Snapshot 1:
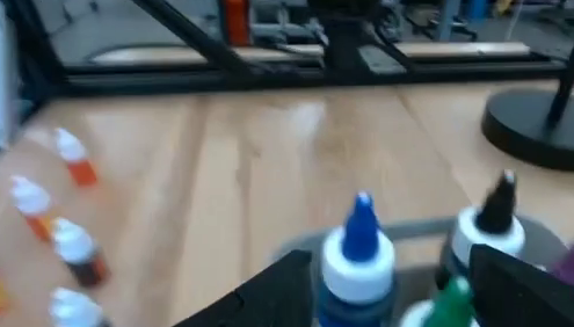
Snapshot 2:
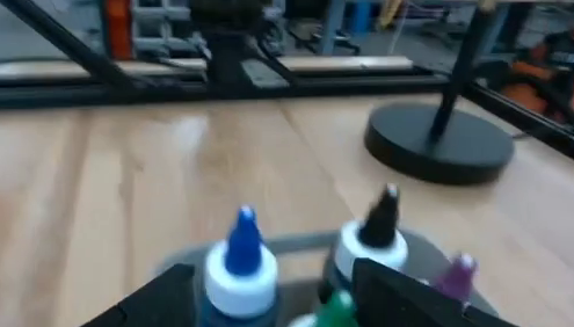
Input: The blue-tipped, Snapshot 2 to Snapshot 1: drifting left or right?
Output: right
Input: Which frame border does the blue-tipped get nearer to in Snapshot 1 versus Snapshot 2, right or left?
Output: right
